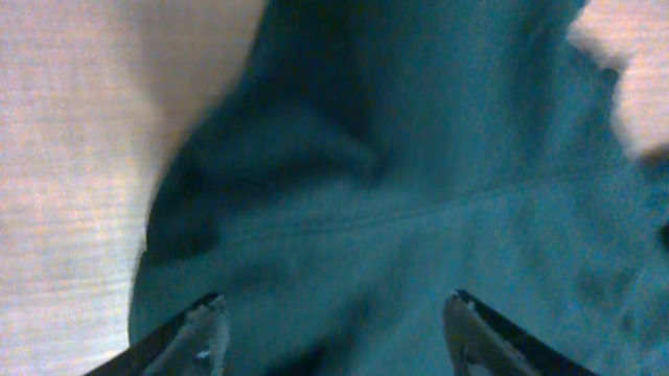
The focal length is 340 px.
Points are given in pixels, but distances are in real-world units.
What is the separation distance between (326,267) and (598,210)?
0.146 meters

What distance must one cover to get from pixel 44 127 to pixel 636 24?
0.833ft

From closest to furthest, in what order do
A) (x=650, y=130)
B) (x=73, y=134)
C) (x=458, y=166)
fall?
(x=73, y=134) → (x=458, y=166) → (x=650, y=130)

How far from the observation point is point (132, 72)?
0.393 feet

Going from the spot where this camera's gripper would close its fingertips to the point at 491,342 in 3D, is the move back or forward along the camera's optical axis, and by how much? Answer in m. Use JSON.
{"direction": "back", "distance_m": 0.027}

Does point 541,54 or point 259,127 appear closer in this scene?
point 259,127

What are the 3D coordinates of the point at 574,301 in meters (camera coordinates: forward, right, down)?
(0.184, 0.130, 0.062)

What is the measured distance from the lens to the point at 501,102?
152mm

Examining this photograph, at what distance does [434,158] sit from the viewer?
148 millimetres

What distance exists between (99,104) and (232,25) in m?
0.055

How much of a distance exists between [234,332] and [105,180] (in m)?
0.080

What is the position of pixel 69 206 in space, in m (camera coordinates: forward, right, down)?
(0.124, -0.099, 0.007)

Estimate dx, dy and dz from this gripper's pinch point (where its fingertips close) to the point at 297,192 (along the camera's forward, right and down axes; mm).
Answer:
(42, -15, -32)

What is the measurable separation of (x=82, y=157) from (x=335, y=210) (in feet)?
0.315

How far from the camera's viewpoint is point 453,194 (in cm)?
15.4

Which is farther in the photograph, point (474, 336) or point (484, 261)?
point (484, 261)

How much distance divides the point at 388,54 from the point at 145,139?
0.324 ft

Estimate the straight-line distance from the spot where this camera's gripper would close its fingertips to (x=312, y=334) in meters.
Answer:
0.068

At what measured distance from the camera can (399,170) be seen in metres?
0.146

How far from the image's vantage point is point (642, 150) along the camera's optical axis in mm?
175

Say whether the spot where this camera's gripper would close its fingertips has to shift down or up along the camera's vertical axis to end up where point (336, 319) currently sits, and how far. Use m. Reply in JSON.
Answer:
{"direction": "down", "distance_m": 0.026}

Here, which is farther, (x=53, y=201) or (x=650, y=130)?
(x=650, y=130)

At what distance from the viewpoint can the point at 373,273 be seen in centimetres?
15.5

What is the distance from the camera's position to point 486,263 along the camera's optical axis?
6.60 inches

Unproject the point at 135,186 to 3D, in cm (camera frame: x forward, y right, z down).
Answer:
(12.7, -7.6, -0.1)

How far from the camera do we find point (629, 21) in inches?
6.23

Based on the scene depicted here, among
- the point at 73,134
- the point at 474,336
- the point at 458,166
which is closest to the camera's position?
the point at 474,336
